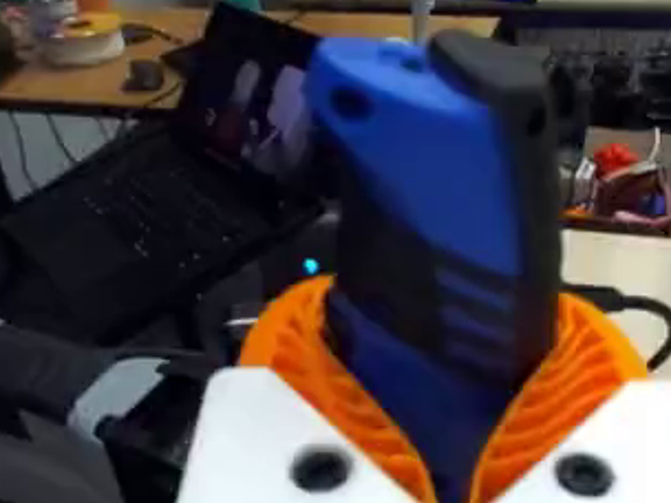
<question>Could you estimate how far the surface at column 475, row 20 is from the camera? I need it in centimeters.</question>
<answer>185.6 cm</answer>
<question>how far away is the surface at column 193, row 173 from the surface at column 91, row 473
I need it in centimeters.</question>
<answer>63.1 cm</answer>
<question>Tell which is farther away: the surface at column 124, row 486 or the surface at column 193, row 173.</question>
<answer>The surface at column 193, row 173</answer>
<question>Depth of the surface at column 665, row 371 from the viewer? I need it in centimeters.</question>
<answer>66.5 cm</answer>
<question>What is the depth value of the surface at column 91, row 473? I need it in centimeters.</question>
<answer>43.1 cm</answer>
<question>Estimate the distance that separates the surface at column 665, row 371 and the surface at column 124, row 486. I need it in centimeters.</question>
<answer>45.9 cm</answer>
